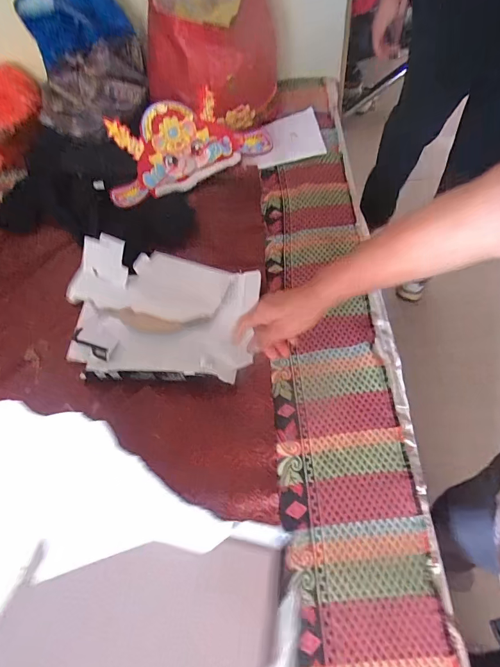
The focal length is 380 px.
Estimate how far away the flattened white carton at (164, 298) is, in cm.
76.8
